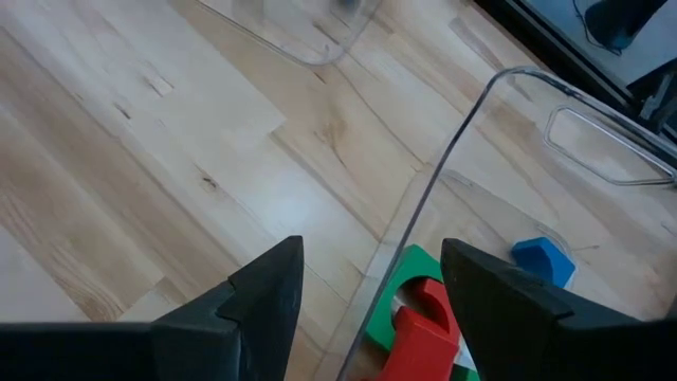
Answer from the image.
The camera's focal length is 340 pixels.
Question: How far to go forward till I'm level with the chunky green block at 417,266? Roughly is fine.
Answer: 3 in

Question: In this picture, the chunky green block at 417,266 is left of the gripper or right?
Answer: right

